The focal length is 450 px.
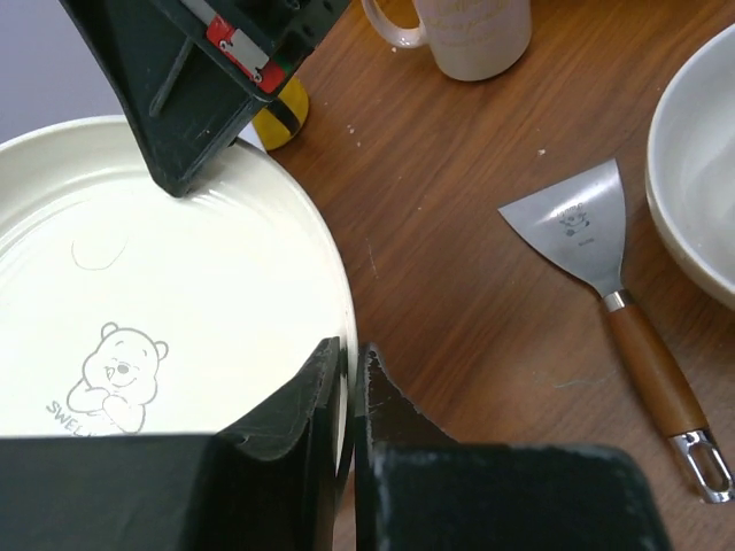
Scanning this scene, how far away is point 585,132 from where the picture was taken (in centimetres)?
34.0

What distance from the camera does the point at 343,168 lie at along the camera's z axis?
1.379 feet

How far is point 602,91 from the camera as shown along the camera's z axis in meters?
0.34

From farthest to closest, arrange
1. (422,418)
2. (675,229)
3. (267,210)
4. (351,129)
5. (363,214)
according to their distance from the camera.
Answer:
(351,129) > (363,214) > (675,229) > (267,210) > (422,418)

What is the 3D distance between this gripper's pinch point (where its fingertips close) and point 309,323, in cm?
1.9

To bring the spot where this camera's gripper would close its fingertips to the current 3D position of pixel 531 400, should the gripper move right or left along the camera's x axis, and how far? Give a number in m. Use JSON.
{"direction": "right", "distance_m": 0.113}

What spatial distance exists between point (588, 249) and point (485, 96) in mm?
165

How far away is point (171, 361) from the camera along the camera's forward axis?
166 mm

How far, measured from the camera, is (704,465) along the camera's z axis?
0.770ft

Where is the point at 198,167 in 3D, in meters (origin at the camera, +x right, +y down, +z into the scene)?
(-0.063, -0.040, 0.159)

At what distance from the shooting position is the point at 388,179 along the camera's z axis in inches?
15.61

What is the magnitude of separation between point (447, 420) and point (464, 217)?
15.6 cm

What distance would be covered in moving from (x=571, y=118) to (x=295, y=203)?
28.6 centimetres

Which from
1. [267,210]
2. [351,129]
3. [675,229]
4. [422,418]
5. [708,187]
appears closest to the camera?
[422,418]

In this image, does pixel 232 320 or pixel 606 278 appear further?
pixel 606 278

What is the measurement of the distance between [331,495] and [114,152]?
0.15m

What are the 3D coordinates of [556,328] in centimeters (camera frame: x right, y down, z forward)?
(12.4, 3.4, 30.6)

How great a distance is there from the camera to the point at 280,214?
15.9cm

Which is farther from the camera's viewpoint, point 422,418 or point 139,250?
point 139,250

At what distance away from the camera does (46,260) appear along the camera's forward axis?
0.18m

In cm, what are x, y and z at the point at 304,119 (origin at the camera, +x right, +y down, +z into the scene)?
(-7.2, -16.4, 46.0)

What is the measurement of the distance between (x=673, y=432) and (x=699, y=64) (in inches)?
7.86

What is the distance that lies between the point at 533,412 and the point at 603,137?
20.9cm

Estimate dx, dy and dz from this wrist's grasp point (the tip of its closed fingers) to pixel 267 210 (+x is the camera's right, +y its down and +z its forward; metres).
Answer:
(-0.031, -0.049, 0.014)

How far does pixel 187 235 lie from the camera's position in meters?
0.17

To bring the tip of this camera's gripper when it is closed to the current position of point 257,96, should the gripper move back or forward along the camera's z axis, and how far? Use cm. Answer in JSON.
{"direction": "back", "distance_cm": 3.3}
